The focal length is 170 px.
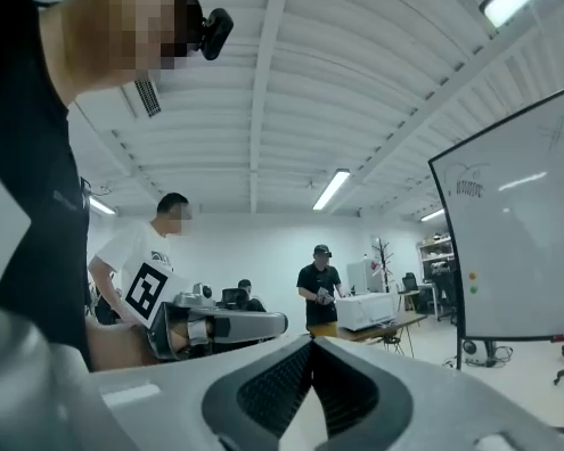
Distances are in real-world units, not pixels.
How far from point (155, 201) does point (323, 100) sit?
316.9 cm

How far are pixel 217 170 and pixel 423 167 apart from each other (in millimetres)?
3452

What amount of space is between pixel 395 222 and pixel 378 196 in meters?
1.222

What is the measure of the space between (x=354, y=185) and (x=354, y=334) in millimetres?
2450

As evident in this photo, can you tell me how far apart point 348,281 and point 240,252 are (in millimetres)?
2353

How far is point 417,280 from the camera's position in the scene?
3541 millimetres

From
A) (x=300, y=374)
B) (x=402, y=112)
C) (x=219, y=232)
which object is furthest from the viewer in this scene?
(x=219, y=232)

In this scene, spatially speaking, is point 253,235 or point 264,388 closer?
point 264,388

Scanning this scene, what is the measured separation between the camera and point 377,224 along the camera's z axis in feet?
13.104

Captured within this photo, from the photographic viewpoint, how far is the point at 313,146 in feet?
7.360

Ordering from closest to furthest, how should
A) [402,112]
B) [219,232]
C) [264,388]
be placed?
1. [264,388]
2. [402,112]
3. [219,232]

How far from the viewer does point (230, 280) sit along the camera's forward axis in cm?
323.2

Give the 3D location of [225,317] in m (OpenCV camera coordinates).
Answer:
(-0.066, 0.099, 0.174)

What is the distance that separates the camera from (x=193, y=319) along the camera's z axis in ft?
0.586

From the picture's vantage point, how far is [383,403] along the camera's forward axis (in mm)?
33

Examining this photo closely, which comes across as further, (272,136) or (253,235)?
(253,235)

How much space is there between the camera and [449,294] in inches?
86.26

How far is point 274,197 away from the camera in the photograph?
11.608ft

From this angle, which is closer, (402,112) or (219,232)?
(402,112)

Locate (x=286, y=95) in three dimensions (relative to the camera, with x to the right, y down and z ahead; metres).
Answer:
(0.002, -1.302, 1.553)

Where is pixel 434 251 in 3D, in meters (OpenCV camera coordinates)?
(4.148, 0.595, 3.566)

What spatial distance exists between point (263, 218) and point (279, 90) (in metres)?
2.541

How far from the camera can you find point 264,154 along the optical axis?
240.0cm
